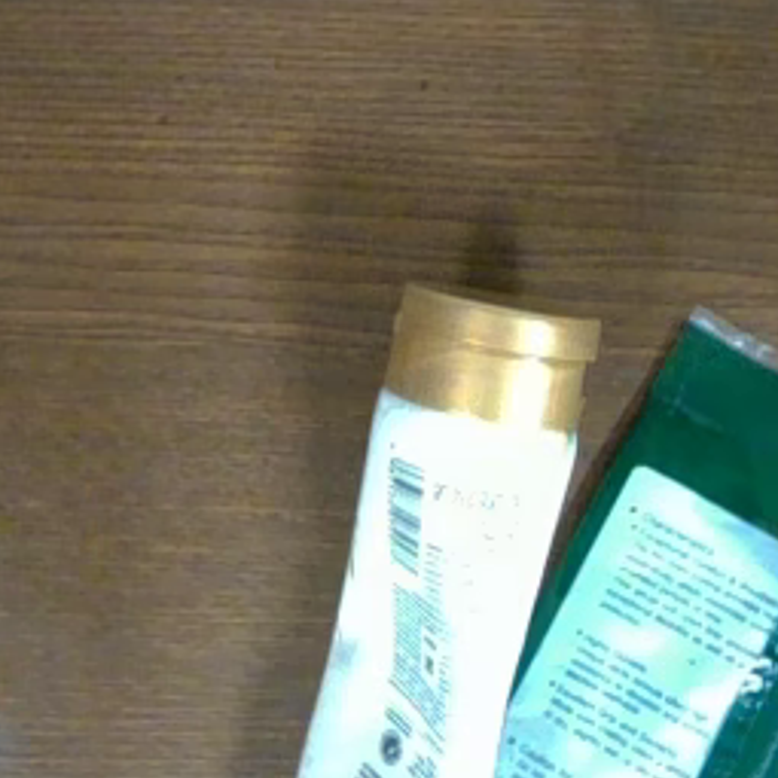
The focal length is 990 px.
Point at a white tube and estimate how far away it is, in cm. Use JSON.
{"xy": [474, 443], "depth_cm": 21.7}
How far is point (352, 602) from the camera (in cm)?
23.6
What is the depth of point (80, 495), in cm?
26.7
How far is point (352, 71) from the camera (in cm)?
26.5
